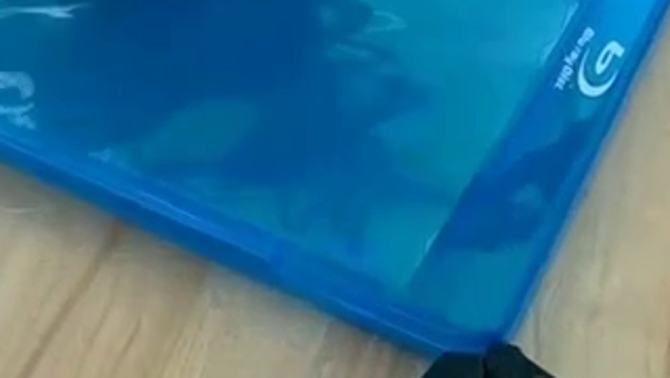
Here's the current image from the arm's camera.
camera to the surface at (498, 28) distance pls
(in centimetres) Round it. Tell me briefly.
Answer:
About 18 cm from the camera.
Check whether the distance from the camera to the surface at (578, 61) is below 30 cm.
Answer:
yes
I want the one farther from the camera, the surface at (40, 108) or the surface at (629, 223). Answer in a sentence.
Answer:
My answer is the surface at (40, 108).
